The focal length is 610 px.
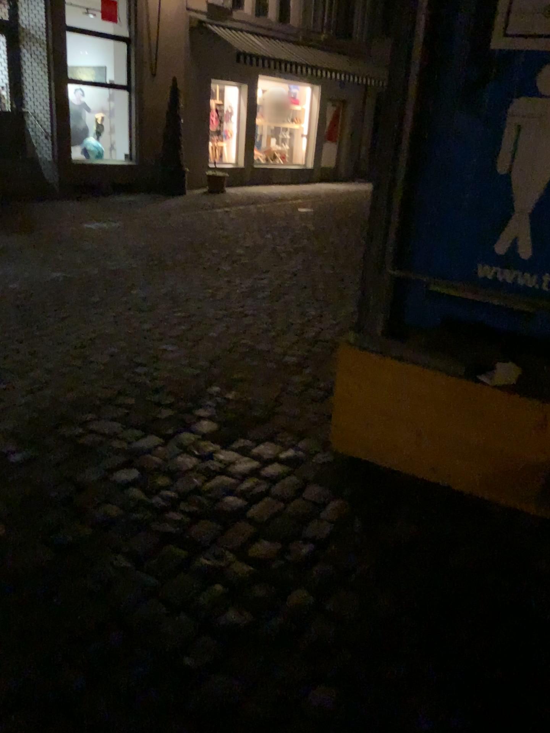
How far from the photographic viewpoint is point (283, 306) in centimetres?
495

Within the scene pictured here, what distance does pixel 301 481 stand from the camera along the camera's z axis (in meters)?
2.52

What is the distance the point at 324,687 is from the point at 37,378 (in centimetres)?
264

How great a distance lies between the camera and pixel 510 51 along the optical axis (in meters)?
2.01

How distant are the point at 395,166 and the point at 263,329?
2.25 m

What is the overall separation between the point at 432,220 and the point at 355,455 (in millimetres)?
1025

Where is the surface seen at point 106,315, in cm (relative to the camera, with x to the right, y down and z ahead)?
(-130, -34, 470)

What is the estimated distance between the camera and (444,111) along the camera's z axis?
2246 millimetres

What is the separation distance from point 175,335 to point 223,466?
1838mm

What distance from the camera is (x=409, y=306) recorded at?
2465 mm

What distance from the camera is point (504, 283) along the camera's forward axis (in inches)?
87.8

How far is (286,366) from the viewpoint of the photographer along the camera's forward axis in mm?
3721

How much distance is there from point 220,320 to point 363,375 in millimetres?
2289

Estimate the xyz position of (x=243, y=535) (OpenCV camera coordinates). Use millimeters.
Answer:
(-109, 635, 2174)

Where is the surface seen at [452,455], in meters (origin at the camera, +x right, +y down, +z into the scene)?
(0.69, 0.37, 2.34)

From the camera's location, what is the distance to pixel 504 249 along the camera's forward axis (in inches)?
86.3

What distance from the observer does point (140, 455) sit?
2723 mm

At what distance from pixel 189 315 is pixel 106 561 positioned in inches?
113
